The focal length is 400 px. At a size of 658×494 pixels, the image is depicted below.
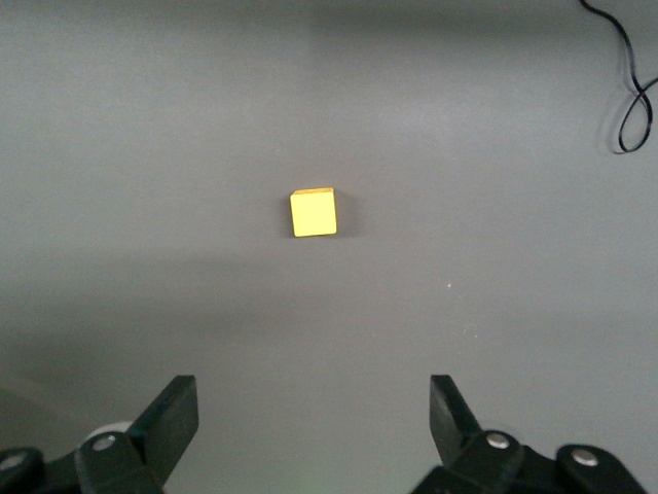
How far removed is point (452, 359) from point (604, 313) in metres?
0.22

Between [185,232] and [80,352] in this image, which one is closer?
[185,232]

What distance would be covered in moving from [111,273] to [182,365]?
16.3 centimetres

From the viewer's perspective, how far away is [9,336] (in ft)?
1.83

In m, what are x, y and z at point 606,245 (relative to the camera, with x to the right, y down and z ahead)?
(0.370, -0.004, 0.532)

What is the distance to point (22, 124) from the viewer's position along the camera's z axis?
49.2cm

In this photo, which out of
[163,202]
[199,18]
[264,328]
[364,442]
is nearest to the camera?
[199,18]

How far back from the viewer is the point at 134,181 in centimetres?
50.9

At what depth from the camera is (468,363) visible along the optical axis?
57.2 centimetres

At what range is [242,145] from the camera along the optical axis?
499 millimetres

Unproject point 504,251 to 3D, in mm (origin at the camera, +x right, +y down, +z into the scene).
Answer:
(232, 4, 533)

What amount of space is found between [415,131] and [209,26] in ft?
0.91

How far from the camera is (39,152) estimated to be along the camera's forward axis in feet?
1.64

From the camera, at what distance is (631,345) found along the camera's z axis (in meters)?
0.57

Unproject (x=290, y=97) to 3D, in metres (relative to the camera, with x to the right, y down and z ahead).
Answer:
(-0.051, -0.185, 0.487)

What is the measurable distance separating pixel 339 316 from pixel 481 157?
0.28 meters

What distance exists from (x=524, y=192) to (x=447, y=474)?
50.0cm

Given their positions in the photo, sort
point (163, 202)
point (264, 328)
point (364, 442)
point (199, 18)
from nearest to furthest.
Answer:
point (199, 18) → point (163, 202) → point (264, 328) → point (364, 442)

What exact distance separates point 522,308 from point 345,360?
0.26 meters

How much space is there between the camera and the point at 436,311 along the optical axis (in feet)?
1.81

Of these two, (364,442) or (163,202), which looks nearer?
(163,202)

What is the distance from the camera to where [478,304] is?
0.55m

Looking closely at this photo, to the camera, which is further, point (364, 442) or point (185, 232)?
point (364, 442)
